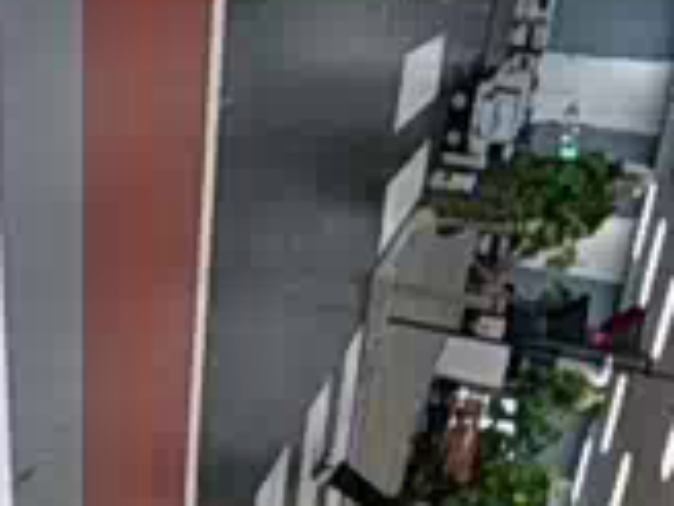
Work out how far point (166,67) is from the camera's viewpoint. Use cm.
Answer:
266.2 centimeters
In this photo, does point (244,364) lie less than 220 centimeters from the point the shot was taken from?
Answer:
no
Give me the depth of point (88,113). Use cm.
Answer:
224.7 centimeters
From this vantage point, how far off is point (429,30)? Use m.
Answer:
7.377 meters
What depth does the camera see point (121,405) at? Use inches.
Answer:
109.6 inches
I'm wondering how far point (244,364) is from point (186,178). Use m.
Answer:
1.298 meters
